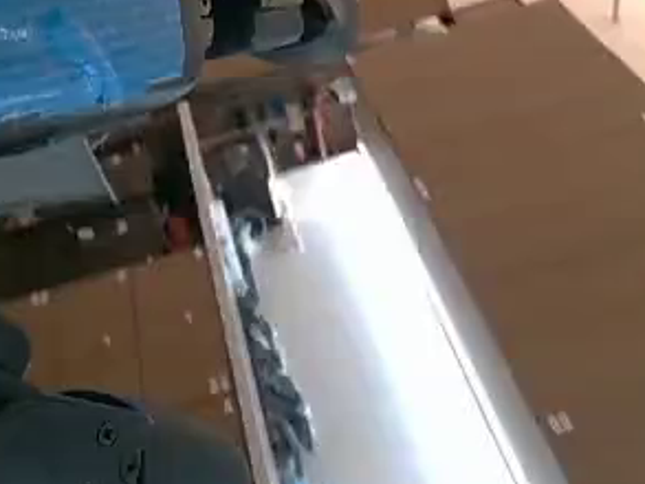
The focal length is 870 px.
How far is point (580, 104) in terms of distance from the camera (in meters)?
3.13

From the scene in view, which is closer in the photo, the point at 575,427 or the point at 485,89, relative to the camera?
the point at 575,427

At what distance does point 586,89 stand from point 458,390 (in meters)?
1.24

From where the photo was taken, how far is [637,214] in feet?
8.94

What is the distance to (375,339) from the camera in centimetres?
280.2

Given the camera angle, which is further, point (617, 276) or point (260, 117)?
point (260, 117)

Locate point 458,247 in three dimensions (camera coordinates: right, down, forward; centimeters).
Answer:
(41.6, 2.1, 276.4)

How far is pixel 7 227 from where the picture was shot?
118.72 inches

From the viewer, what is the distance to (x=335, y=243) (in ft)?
10.33

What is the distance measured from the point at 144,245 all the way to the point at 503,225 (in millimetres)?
1169

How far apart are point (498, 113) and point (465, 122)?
11.8 cm

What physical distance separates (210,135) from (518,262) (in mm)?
1564

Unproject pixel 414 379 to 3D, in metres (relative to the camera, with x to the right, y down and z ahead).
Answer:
(0.277, 0.422, 2.673)

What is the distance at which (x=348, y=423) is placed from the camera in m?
2.60

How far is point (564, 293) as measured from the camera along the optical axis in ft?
8.40

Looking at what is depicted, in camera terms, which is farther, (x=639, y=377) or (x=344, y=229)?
(x=344, y=229)

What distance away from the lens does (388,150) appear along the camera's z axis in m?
3.30

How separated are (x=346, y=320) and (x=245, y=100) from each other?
4.321ft

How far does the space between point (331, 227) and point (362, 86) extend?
63.3cm

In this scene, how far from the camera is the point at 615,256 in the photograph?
103.14 inches

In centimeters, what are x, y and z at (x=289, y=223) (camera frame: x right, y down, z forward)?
(-13.0, -6.8, 327.6)
